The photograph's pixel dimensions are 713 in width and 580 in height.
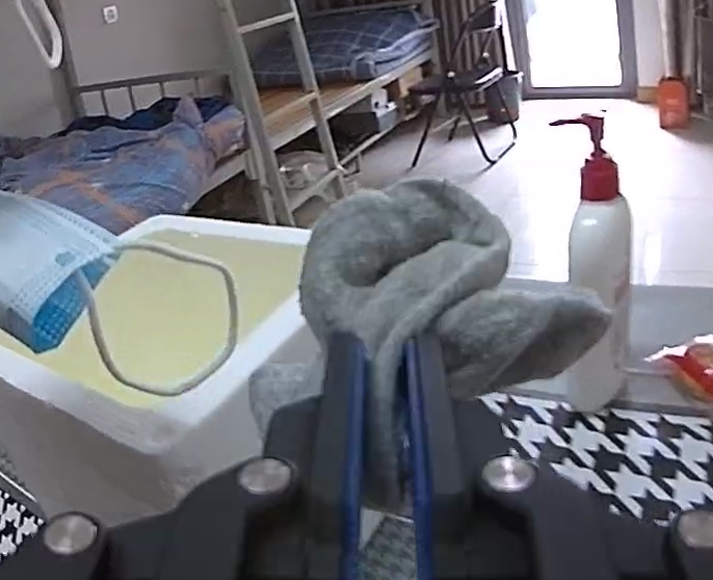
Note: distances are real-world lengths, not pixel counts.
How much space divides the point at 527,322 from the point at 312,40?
11.803ft

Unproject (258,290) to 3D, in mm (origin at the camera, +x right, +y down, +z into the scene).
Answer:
(-57, 1, 370)

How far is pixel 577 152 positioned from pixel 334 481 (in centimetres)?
313.2

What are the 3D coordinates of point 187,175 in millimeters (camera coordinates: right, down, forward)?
(-468, -307, 1699)

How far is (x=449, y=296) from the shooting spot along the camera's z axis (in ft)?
0.43

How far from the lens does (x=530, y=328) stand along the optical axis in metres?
0.12

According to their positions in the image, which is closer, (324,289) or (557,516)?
(557,516)

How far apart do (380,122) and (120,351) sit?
311.2 cm

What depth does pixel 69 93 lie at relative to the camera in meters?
2.55

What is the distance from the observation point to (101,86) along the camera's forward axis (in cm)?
246.0

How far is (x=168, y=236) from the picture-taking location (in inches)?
15.46

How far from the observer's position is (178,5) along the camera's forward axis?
3.03m

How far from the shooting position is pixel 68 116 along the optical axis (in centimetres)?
257.4

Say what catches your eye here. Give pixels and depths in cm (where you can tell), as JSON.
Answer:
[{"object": "white foam box", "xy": [164, 372]}, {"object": "grey sock", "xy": [434, 268], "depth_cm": 13.8}]

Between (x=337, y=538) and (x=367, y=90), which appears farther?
(x=367, y=90)

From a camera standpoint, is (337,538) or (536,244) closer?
(337,538)

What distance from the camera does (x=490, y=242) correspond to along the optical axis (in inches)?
5.63

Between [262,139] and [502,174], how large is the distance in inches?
52.28
